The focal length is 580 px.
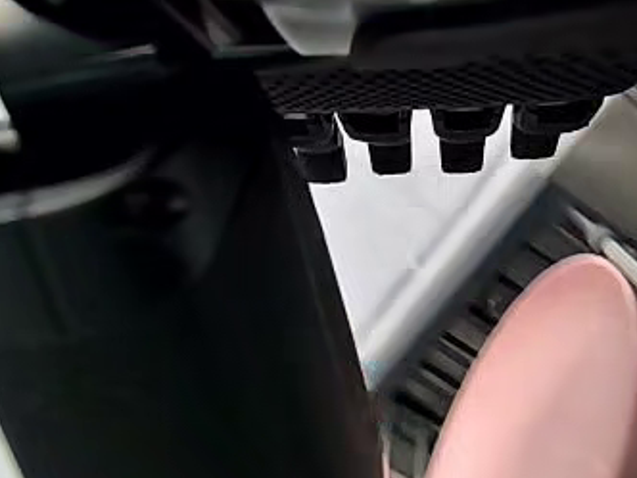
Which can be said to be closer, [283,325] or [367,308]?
[283,325]

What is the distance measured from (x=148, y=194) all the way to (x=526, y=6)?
38 mm

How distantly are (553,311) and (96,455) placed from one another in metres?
0.239

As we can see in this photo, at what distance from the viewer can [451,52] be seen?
0.204 feet

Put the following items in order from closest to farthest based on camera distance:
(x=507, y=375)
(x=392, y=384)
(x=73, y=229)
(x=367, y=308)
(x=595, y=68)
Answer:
(x=73, y=229)
(x=595, y=68)
(x=507, y=375)
(x=392, y=384)
(x=367, y=308)

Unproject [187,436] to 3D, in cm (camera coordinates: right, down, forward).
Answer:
(-1.2, 1.8, 5.4)

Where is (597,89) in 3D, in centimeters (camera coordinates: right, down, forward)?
(3.8, -2.1, 7.6)

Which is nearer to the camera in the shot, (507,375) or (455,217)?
(507,375)

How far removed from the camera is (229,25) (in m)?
0.058

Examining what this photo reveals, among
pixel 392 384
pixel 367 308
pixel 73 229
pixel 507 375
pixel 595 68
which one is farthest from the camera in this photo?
pixel 367 308

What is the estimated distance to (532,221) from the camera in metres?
0.324

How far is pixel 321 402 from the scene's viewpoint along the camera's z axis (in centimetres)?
6.3

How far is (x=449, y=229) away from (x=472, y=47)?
0.440 meters

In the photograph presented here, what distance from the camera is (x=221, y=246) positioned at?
52 mm

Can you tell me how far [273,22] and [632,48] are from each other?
0.129 ft

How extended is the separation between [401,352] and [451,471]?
0.087 metres

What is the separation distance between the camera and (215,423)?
0.179ft

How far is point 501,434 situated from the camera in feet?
0.894

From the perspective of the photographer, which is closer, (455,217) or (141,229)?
(141,229)

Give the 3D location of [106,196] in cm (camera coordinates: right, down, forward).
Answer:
(-1.6, -0.3, 4.9)

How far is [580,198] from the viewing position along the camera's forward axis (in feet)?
1.044

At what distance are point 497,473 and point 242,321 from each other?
0.825ft

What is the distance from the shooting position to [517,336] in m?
0.278
